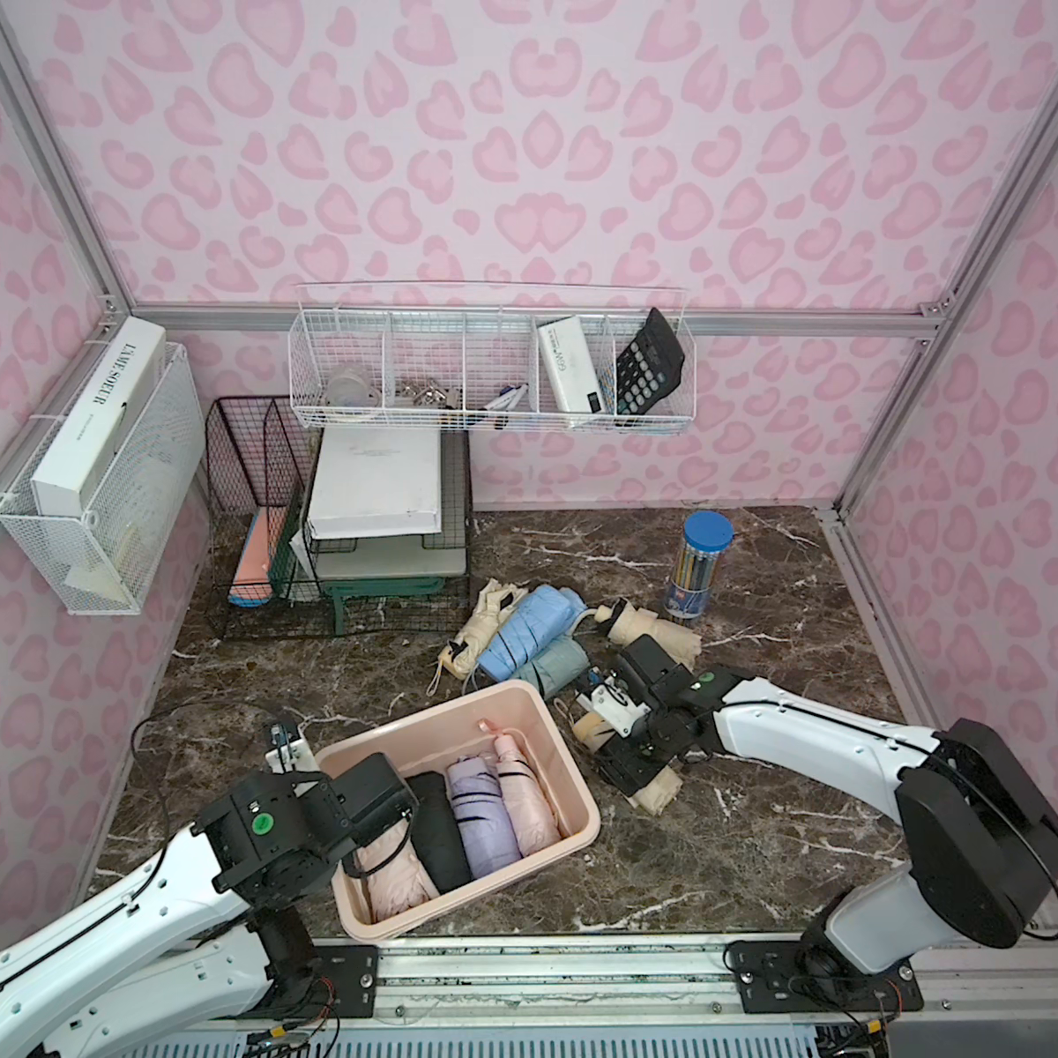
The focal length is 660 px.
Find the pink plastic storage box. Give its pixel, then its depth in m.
(521, 710), 0.839 m
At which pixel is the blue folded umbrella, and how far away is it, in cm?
(544, 614), 99.2 cm
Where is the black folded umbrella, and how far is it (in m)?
(441, 843), 0.814 m
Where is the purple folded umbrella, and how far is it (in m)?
(489, 841), 0.815 m
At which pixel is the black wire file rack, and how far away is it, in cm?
(314, 531), 90.0 cm
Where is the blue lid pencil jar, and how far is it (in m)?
(707, 535), 0.914 m
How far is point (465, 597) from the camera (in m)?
1.089
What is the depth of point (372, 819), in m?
0.556
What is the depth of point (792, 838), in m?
0.853
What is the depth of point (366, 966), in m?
0.757
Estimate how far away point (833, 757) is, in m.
0.522
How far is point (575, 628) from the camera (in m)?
1.033
